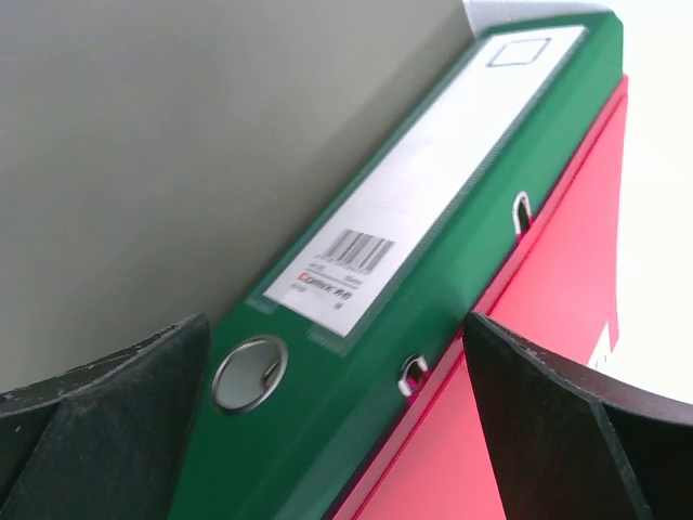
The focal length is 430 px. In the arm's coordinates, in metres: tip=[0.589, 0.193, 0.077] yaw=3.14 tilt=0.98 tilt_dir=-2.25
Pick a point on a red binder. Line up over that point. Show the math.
Red binder: at (552, 293)
Going straight down, the gripper lands at: (335, 321)
Error right in the picture: about 0.087 m
Error up in the picture: about 0.003 m
Picture right, in the arm's axes = (cos(yaw), sin(yaw)) = (cos(3.14), sin(3.14)) = (-1.000, 0.002)
Picture up, in the arm's axes = (-sin(yaw), cos(yaw)) = (-0.002, -1.000)
Move = error right * picture right + error up * picture up = 0.087 * (-1.000, 0.002) + 0.003 * (-0.002, -1.000) = (-0.087, -0.003) m
Target = tip + move = (0.589, 0.193) + (-0.087, -0.003) = (0.502, 0.190) m
Length of the move = sqrt((-0.087)^2 + (-0.003)^2) = 0.087 m
Lined up to begin with (within 0.02 m)? 0.087 >= 0.02, so no
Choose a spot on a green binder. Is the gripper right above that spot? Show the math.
Green binder: at (364, 302)
Going straight down, the gripper lands at: (335, 321)
Error right in the picture: about -0.009 m, after correcting for the viewing angle (in raw pixels, the point is right of the landing spot)
Error up in the picture: about 0.012 m
Picture right, in the arm's axes = (cos(yaw), sin(yaw)) = (cos(3.14), sin(3.14)) = (-1.000, 0.002)
Picture up, in the arm's axes = (-sin(yaw), cos(yaw)) = (-0.002, -1.000)
Move = error right * picture right + error up * picture up = -0.009 * (-1.000, 0.002) + 0.012 * (-0.002, -1.000) = (0.009, -0.012) m
Target = tip + move = (0.589, 0.193) + (0.009, -0.012) = (0.598, 0.181) m
Length of the move = sqrt(0.009^2 + (-0.012)^2) = 0.015 m
Lined up (within 0.02 m)? 0.015 < 0.02, so yes
